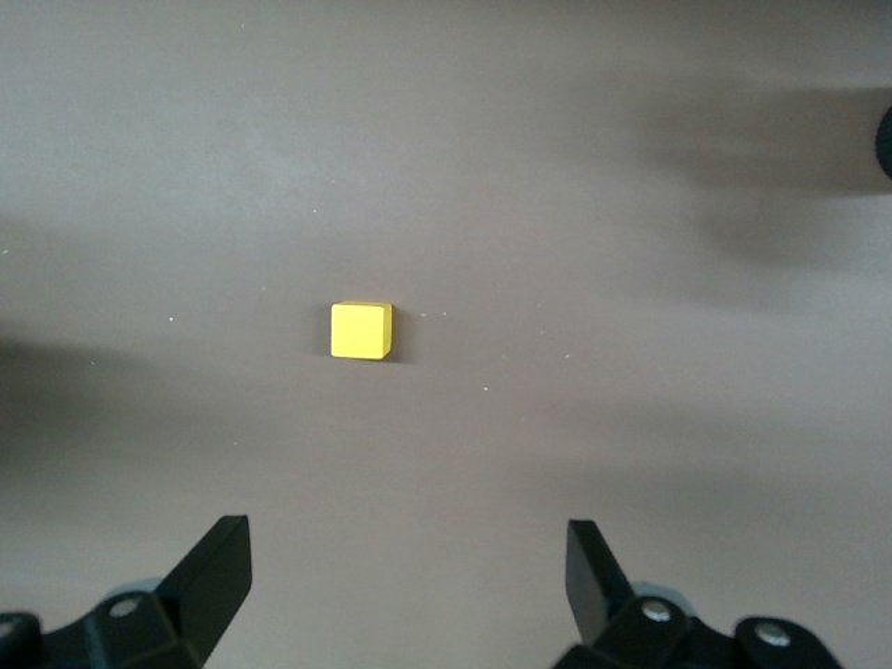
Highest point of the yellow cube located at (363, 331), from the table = 5.8 cm
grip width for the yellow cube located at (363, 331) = 5.4 cm
